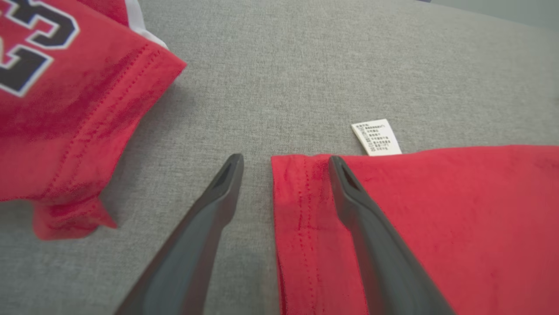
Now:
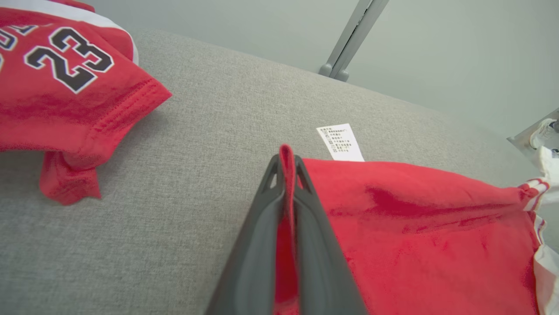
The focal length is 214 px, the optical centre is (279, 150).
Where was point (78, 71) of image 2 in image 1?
[18, 55]
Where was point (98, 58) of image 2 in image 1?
[53, 25]
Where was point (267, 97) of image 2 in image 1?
[331, 44]
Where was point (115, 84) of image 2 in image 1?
[85, 65]
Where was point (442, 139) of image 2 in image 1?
out of view
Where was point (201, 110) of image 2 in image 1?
[238, 79]
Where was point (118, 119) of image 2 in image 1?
[110, 118]
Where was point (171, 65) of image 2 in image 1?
[195, 15]
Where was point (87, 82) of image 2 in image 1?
[36, 73]
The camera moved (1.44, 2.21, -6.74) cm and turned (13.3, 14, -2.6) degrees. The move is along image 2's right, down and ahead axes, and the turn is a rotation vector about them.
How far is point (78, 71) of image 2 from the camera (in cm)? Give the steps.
Same point in image 1: (18, 55)
Lens distortion: too large to triangulate
Estimated depth ≈ 11.5 cm
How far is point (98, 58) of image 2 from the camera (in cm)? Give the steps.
Same point in image 1: (53, 25)
Lens distortion: too large to triangulate
Estimated depth ≈ 12.7 cm
